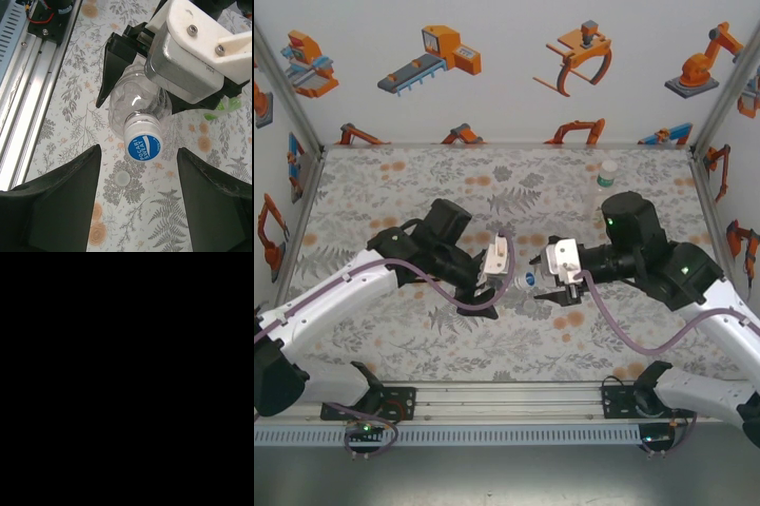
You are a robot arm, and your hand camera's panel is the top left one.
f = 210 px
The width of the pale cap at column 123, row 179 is 0.035 meters.
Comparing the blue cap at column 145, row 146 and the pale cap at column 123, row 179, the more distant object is the pale cap.
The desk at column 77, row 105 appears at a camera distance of 0.439 meters.
